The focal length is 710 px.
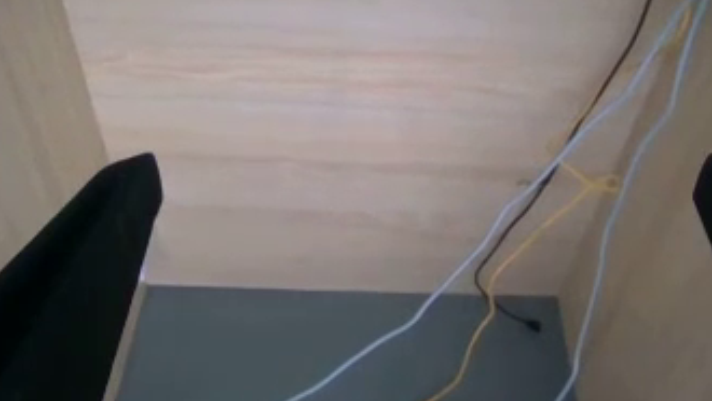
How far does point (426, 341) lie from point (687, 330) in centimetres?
50.5

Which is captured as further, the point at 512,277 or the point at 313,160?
the point at 512,277

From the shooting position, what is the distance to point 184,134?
3.538ft

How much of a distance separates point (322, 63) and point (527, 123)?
0.313 metres

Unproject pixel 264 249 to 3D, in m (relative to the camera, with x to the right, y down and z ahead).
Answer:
(-0.157, 0.087, 1.273)

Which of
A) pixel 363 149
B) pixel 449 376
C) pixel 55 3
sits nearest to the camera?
pixel 55 3

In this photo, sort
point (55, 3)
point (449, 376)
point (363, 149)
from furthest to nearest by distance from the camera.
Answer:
point (449, 376)
point (363, 149)
point (55, 3)

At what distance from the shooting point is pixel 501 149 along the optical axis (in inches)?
42.79

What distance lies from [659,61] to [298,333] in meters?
0.748

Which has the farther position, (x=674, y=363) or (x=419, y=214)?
(x=419, y=214)

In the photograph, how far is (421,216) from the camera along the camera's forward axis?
3.937ft

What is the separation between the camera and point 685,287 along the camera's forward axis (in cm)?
89.2

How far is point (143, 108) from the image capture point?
1.040 metres

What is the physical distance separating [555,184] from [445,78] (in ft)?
0.907

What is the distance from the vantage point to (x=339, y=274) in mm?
1322

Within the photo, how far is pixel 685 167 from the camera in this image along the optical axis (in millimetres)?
901

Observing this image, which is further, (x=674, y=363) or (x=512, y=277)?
(x=512, y=277)

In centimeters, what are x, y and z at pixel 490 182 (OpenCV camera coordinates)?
(21.6, -2.8, 113.5)

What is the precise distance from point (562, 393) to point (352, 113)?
61.3 cm

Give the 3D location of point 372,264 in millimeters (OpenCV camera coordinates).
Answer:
(33, 116, 1298)

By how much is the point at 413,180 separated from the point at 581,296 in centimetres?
36.5

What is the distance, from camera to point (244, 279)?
133.4 centimetres

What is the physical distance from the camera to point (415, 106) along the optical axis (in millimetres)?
1031
